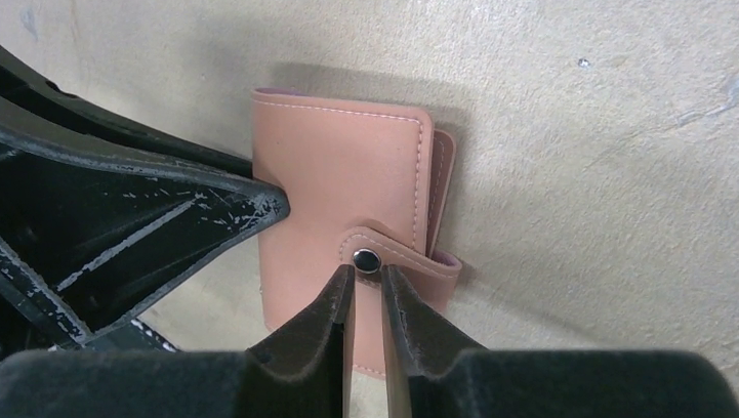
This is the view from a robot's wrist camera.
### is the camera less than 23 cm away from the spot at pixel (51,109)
yes

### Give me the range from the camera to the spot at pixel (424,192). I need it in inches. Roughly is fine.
Around 5 in.

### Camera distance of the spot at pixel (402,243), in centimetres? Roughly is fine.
Looks like 15 cm.

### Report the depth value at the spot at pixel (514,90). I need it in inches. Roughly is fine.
Maybe 5 in.

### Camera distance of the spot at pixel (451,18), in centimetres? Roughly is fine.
Close to 13 cm.

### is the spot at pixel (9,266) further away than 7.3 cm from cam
yes

